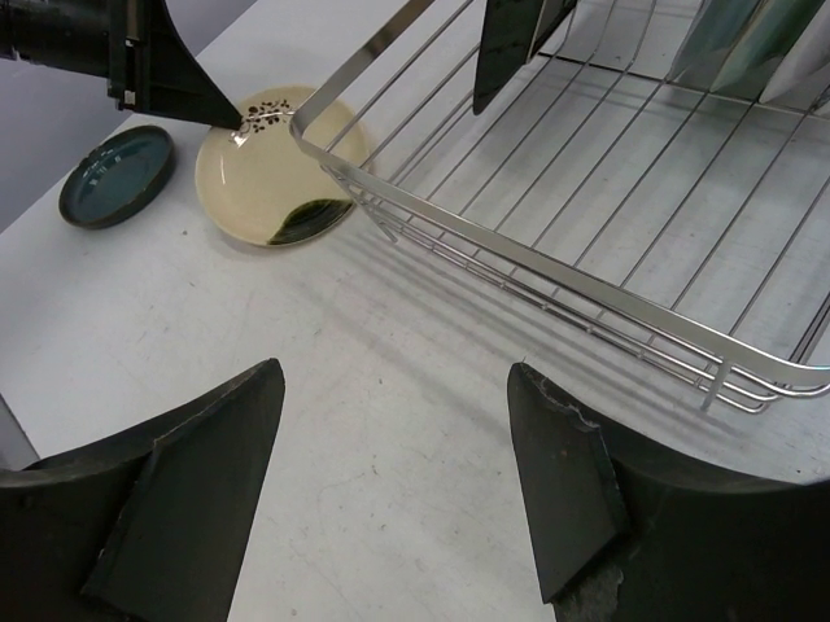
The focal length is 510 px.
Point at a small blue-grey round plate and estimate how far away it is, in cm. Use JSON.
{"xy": [125, 174], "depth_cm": 54.9}
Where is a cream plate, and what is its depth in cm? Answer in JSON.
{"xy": [266, 193], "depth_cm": 44.4}
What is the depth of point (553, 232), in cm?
34.9
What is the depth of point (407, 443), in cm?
30.6
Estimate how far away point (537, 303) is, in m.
0.324
